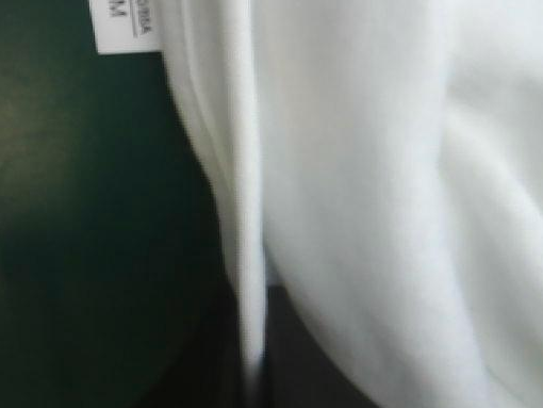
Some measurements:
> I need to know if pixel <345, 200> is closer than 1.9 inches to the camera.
no
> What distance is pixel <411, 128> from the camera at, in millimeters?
about 110 millimeters
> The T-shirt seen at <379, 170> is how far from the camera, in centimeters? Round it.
about 11 centimeters
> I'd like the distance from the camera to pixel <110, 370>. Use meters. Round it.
about 0.12 meters
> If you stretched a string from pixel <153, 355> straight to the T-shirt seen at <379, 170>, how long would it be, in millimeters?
about 66 millimeters
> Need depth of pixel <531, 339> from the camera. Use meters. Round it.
about 0.13 meters
